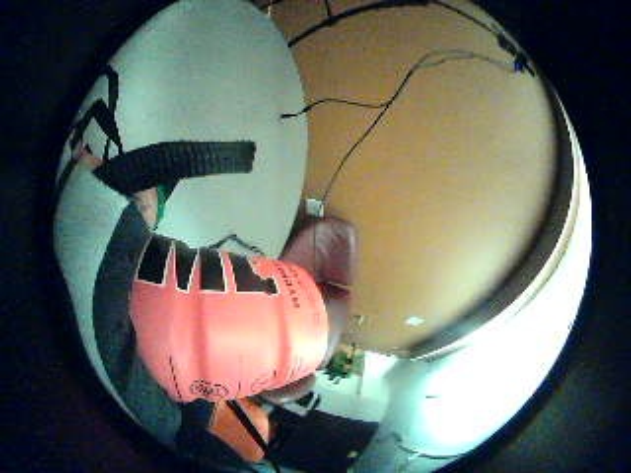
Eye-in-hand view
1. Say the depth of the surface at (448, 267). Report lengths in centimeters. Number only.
77.8
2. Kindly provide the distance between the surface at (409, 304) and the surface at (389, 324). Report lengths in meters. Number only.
0.499
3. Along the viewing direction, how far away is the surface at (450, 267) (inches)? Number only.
30.3
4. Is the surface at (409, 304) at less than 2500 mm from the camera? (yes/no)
yes
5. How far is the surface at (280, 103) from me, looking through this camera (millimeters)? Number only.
356
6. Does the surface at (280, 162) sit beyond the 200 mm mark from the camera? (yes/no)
yes
